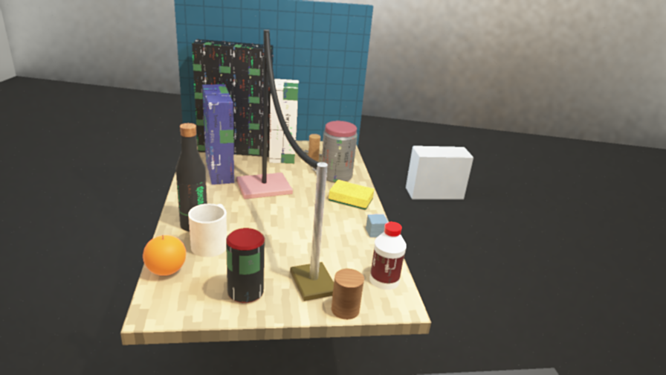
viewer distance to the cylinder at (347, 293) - 0.83 m
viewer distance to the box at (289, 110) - 1.31 m
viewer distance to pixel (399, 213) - 2.48 m
